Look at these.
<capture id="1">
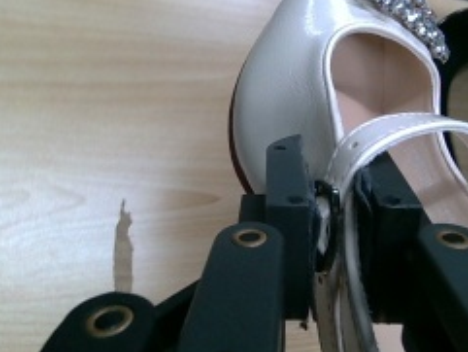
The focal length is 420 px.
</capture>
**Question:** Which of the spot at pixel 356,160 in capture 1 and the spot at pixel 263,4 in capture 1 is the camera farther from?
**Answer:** the spot at pixel 263,4 in capture 1

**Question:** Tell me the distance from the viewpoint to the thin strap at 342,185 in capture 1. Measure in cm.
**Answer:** 9.0cm

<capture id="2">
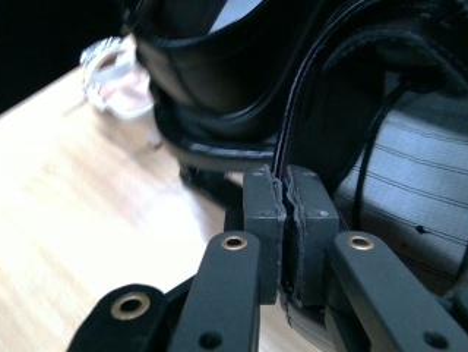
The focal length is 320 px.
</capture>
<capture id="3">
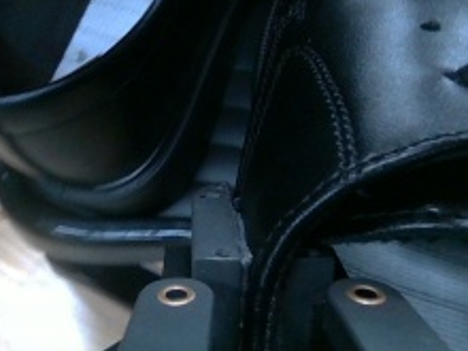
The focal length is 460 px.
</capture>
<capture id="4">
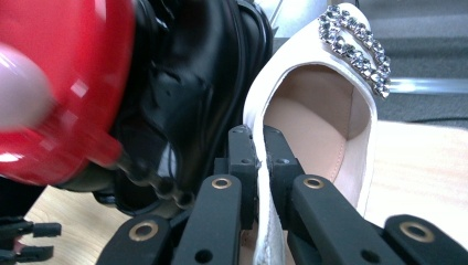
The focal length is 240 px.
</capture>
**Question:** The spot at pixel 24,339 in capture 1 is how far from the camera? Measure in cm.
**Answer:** 20.3cm

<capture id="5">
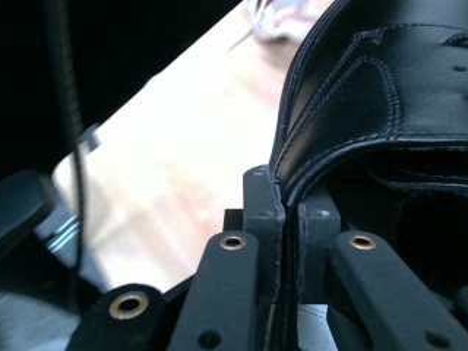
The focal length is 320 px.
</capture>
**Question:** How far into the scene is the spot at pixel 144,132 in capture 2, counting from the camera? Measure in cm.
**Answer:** 39.4cm

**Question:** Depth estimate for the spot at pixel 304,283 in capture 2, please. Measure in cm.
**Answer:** 8.2cm

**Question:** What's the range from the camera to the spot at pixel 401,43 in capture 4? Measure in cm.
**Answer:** 128.6cm

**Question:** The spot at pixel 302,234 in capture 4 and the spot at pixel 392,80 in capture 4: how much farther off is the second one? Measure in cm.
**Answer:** 111.5cm

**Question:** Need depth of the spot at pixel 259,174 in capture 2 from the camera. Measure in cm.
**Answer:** 11.2cm

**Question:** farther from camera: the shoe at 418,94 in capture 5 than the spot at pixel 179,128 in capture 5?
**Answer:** no

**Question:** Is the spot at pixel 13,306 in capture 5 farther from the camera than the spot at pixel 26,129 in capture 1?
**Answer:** yes

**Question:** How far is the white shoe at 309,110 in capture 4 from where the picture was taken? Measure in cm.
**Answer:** 16.2cm

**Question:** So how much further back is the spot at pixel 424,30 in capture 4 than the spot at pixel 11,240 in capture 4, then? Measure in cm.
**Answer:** 90.3cm

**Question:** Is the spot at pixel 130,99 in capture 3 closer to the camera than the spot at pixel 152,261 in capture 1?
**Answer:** yes

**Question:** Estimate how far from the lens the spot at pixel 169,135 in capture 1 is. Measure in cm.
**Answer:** 25.3cm

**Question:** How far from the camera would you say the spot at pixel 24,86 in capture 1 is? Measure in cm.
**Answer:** 23.8cm

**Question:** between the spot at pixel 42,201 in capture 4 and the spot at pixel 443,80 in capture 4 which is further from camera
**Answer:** the spot at pixel 443,80 in capture 4

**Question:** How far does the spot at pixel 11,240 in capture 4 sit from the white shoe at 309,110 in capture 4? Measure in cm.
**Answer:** 50.1cm

